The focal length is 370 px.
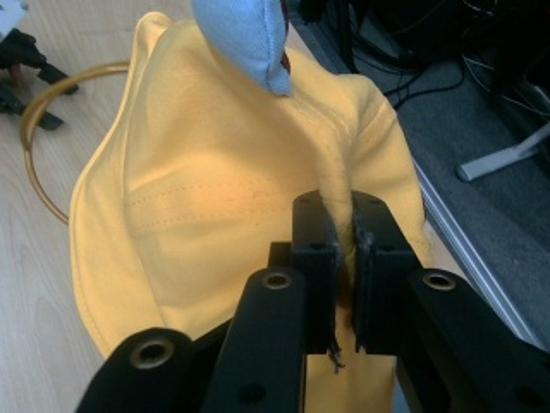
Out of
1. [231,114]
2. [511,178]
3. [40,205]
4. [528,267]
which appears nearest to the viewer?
[231,114]

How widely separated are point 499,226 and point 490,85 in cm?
68.8

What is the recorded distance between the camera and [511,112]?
1.708 meters

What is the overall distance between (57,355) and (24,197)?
174 mm

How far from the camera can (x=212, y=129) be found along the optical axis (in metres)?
0.146

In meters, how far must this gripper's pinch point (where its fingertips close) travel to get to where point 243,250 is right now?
0.039

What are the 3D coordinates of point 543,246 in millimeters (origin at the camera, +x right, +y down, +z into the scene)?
(1050, 158, 1384)

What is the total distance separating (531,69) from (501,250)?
2.302ft

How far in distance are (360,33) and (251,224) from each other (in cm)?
176.1

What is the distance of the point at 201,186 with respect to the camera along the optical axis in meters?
0.145

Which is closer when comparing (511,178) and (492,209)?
(492,209)

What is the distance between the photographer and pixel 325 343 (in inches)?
3.25

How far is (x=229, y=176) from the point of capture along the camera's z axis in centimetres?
14.3

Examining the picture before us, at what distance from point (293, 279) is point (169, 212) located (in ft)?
0.290

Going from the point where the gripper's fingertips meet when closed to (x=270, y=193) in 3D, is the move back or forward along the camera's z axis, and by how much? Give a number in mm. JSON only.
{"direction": "forward", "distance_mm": 28}

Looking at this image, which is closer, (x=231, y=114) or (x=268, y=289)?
(x=268, y=289)

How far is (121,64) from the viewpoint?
1.735 feet

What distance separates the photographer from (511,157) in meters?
1.525

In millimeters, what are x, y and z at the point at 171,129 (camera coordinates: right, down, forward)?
(-41, -30, 151)

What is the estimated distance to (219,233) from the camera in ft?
0.464

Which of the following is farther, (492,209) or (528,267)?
(492,209)

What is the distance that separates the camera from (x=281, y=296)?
68 millimetres

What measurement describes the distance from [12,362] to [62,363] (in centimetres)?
4.1

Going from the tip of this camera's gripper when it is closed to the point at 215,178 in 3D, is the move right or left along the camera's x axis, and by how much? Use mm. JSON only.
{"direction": "left", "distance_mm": 38}

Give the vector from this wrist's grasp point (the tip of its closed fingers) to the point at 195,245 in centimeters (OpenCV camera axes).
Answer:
(-4.6, 0.6, 3.3)

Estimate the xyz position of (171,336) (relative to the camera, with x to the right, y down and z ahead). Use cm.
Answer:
(-1.7, 2.1, 6.2)

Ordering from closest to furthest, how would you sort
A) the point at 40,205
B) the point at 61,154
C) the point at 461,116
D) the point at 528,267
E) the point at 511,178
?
the point at 40,205 → the point at 61,154 → the point at 528,267 → the point at 511,178 → the point at 461,116
